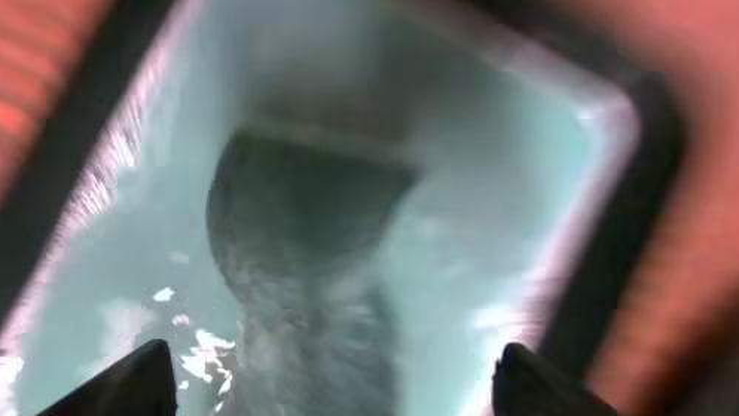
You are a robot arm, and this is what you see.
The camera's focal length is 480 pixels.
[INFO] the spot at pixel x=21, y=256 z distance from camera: 16.1 centimetres.
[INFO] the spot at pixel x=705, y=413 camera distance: 21.5 centimetres.
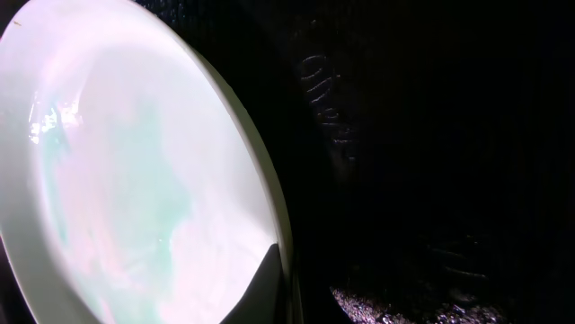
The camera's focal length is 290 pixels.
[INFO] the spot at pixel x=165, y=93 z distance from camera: 11.2 centimetres.
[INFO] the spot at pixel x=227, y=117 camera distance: 10.0 centimetres.
